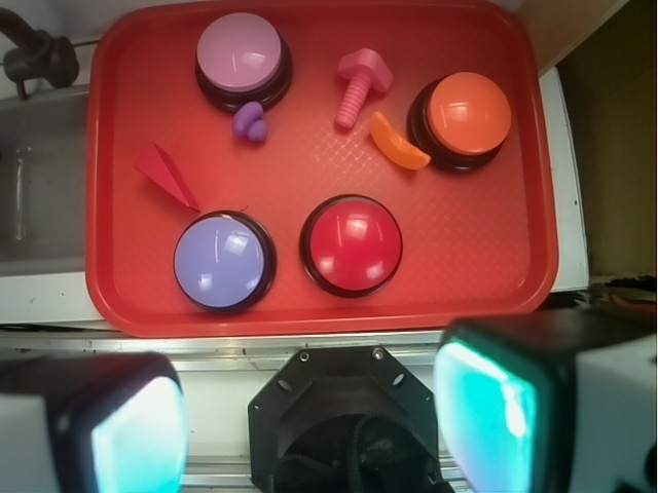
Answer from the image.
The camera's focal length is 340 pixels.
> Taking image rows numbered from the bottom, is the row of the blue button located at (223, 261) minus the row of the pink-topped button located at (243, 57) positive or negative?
Negative.
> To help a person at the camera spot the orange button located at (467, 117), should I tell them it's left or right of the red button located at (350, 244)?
Right.
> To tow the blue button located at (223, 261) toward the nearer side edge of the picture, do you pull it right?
No.
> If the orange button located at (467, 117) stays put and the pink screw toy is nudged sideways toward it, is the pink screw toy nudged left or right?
Right.
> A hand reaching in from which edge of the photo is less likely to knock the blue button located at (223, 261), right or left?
Right.
